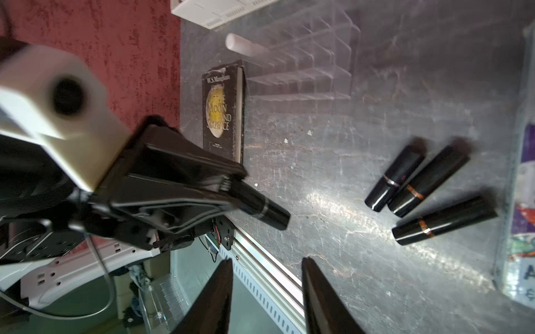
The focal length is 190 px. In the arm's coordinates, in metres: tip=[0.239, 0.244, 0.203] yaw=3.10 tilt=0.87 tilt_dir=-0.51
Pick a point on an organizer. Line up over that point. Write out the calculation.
Organizer: at (301, 68)
Going straight down, the gripper lands at: (377, 199)
Gap right in the image ~ -0.114 m
Gap up in the image ~ 0.162 m
Image right, in the arm's axes = (cos(yaw), sin(yaw)) = (cos(3.10), sin(3.10)) = (-0.999, 0.042)
Image up, in the arm's axes = (-sin(yaw), cos(yaw)) = (-0.042, -0.999)
Move = gap right * image right + gap up * image up = -0.114 * (-0.999, 0.042) + 0.162 * (-0.042, -0.999) = (0.107, -0.167) m
Goal = tip + move = (0.239, 0.244) + (0.107, -0.167) = (0.346, 0.077) m
Distance to move = sqrt(0.107**2 + (-0.167)**2) = 0.198 m
Already lined up (within 0.02 m)? 0.198 >= 0.02, so no
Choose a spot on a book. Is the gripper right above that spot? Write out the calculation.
Book: at (223, 78)
Going straight down, the gripper lands at: (377, 199)
Gap right in the image ~ -0.296 m
Gap up in the image ~ 0.184 m
Image right, in the arm's axes = (cos(yaw), sin(yaw)) = (cos(3.10), sin(3.10)) = (-0.999, 0.042)
Image up, in the arm's axes = (-sin(yaw), cos(yaw)) = (-0.042, -0.999)
Move = gap right * image right + gap up * image up = -0.296 * (-0.999, 0.042) + 0.184 * (-0.042, -0.999) = (0.288, -0.196) m
Goal = tip + move = (0.239, 0.244) + (0.288, -0.196) = (0.527, 0.048) m
Distance to move = sqrt(0.288**2 + (-0.196)**2) = 0.348 m
Lined up (within 0.02 m)? 0.348 >= 0.02, so no
